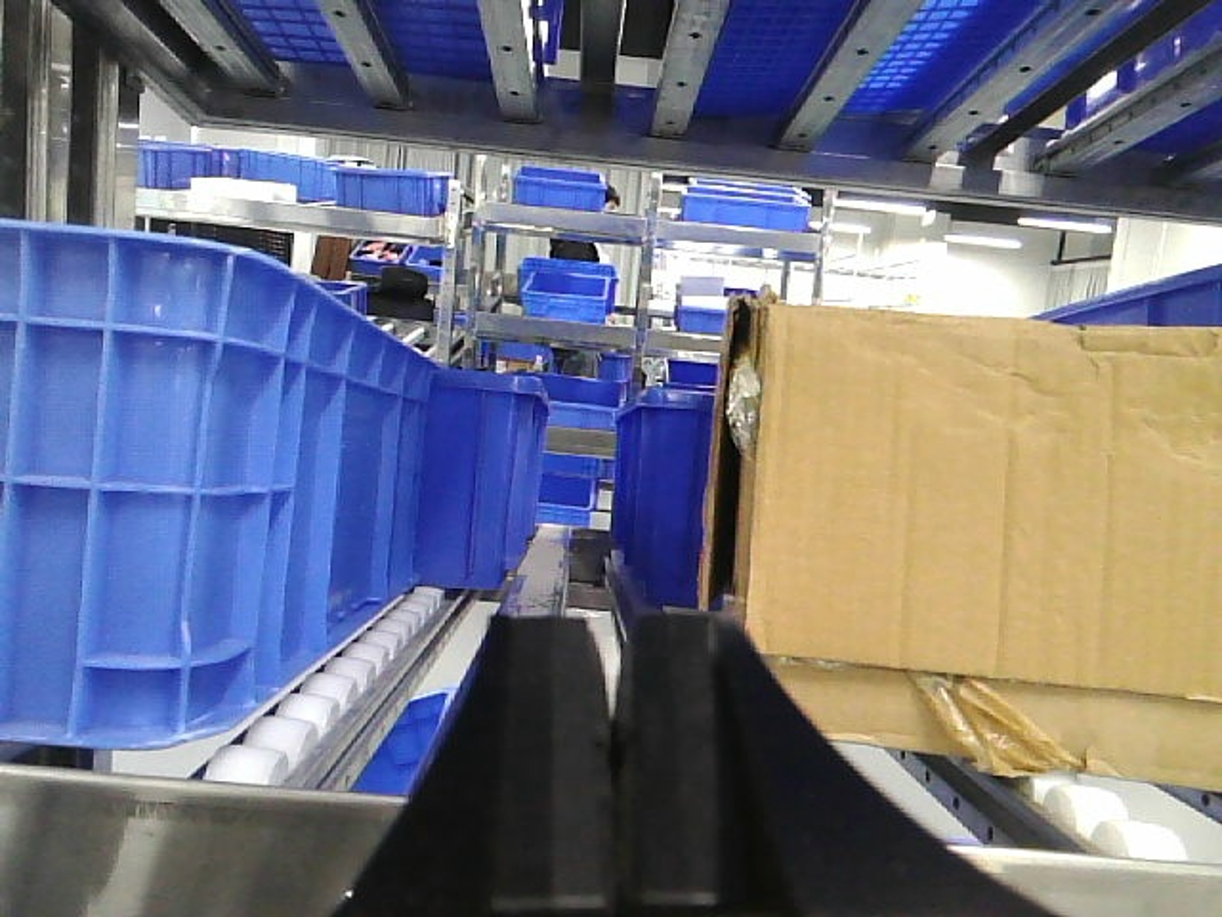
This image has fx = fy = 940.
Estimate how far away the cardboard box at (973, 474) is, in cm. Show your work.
Actual size ≈ 18.5 cm
Edges: (957, 751), (982, 320)
Size in pixels = √((982 - 957)² + (751 - 320)²) = 432 px
Distance from the camera = focal length · actual size / size in pixels = 940 · 18.5 / 432 = 40.3 cm
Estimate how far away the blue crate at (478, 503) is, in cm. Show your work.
Actual size ≈ 17.0 cm
Edges: (470, 587), (491, 372)
Size in pixels = √((491 - 470)² + (587 - 372)²) = 216 px
Distance from the camera = focal length · actual size / size in pixels = 940 · 17.0 / 216 = 74.0 cm
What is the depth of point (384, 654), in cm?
51.7
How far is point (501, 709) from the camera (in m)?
0.088
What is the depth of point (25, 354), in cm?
28.9
